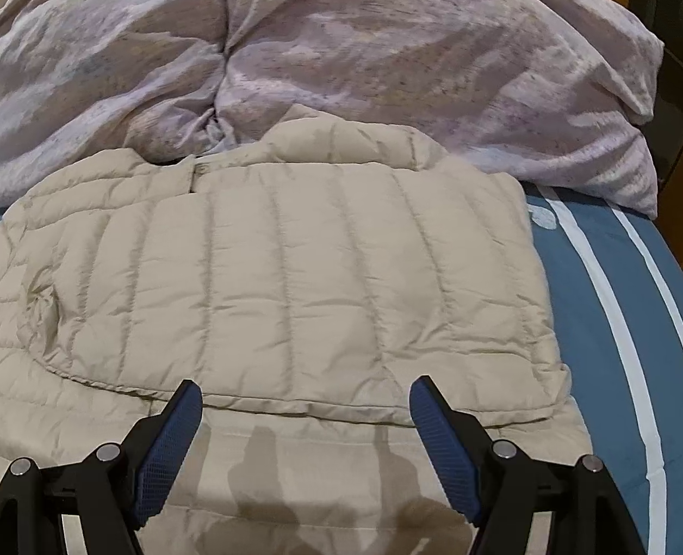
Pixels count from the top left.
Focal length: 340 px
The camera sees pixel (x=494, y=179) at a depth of 24.8 cm.
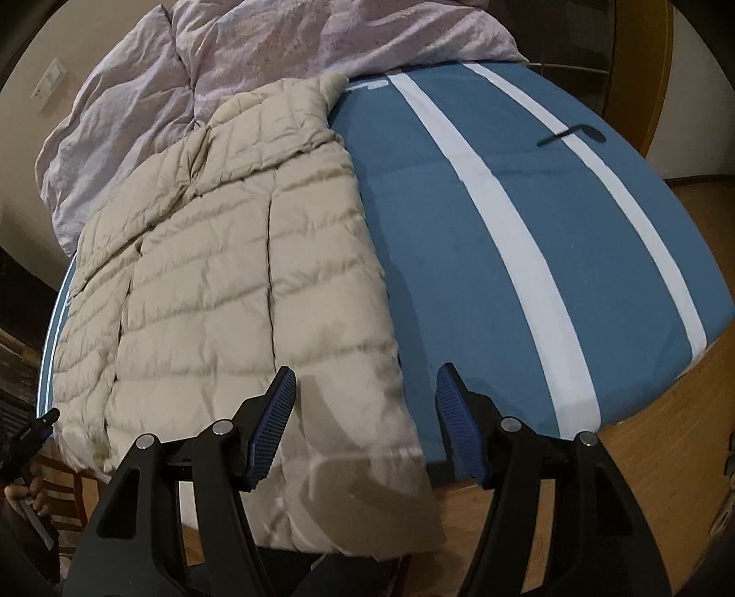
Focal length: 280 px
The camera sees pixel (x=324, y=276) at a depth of 15.3 cm.
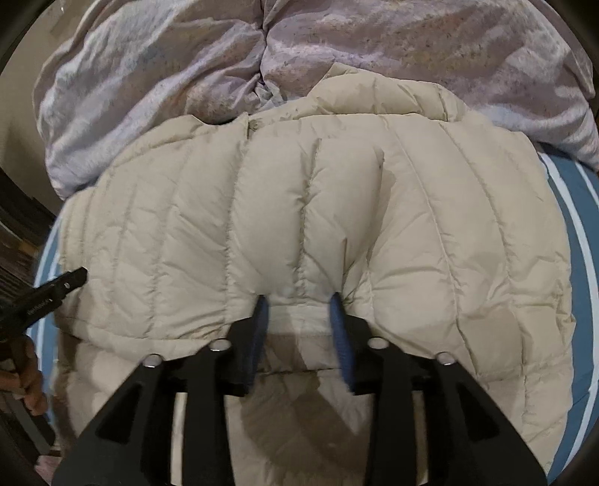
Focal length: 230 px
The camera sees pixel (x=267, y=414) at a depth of 9.0 cm.
